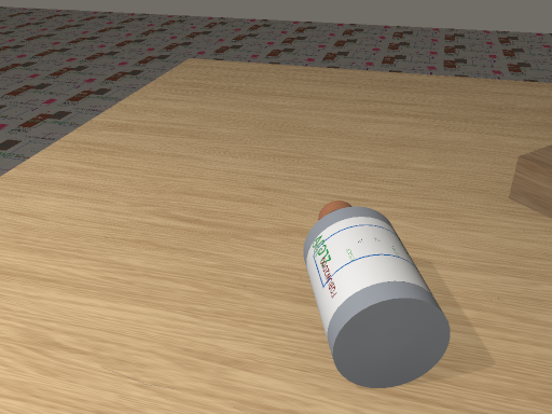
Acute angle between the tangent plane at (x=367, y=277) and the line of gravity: 71°
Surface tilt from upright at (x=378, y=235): 76°
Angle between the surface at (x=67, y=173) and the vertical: 90°
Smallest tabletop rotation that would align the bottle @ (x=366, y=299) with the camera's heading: 7°
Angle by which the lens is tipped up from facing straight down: 60°
